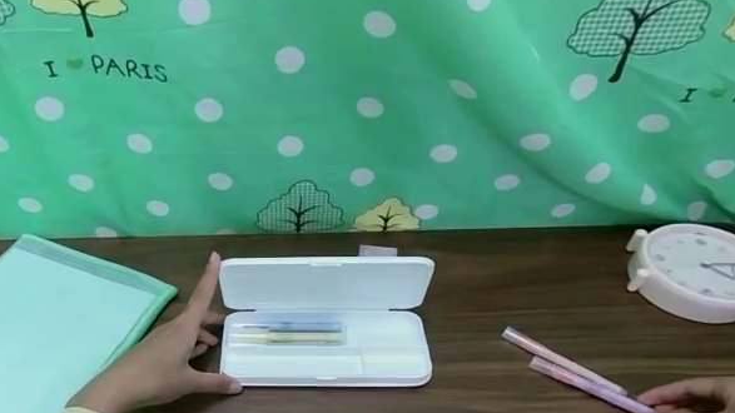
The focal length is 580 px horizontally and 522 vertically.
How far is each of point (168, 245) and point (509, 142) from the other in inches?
16.02

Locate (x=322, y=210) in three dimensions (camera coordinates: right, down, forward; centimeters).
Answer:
(-5.3, 0.5, 69.4)

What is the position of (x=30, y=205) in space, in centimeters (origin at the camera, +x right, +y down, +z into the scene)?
(-39.7, -0.5, 64.0)

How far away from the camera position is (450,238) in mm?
733

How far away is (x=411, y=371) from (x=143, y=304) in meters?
0.29

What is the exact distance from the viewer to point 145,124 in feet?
1.88

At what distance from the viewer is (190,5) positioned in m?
0.49

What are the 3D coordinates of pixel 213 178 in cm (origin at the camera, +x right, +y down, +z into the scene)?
(-16.8, -3.5, 63.2)

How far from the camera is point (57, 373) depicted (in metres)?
0.53

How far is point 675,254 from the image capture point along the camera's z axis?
2.263ft

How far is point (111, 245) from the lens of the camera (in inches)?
27.20

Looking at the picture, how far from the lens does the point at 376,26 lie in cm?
51.0

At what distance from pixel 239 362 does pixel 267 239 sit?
0.710ft

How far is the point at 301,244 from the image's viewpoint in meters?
0.72

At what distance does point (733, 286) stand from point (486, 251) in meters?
0.24

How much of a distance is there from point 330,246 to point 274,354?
0.19 m

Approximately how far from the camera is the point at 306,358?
554 millimetres
